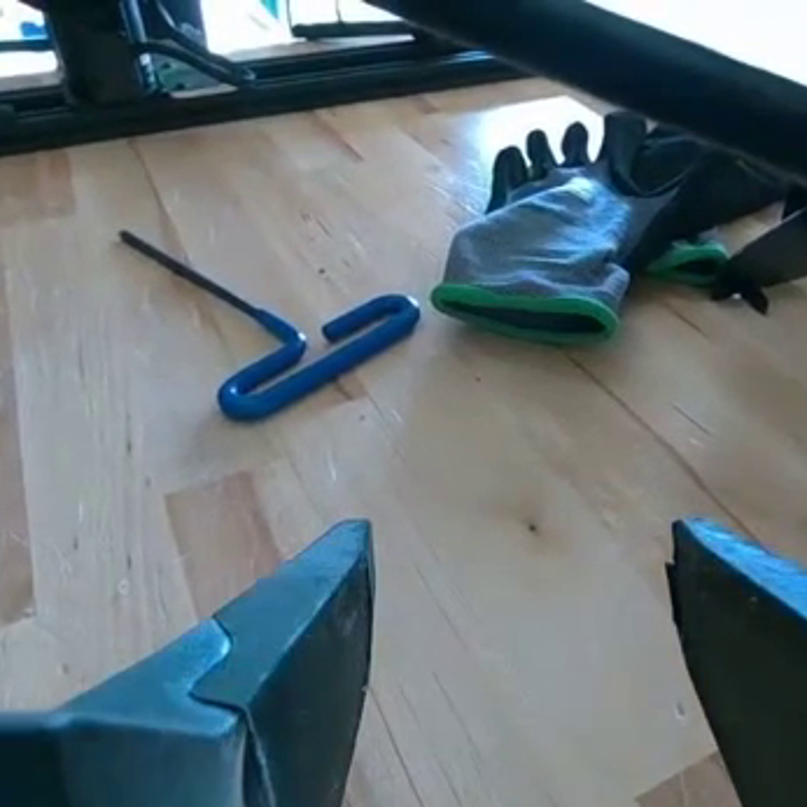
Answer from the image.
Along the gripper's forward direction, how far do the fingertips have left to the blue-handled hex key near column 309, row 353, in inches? 8.9 in
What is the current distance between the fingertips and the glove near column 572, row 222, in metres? 0.275 m
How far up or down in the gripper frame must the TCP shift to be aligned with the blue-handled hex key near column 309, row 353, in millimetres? 33 mm down
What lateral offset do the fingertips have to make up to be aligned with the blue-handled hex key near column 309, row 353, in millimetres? 76 mm to the left
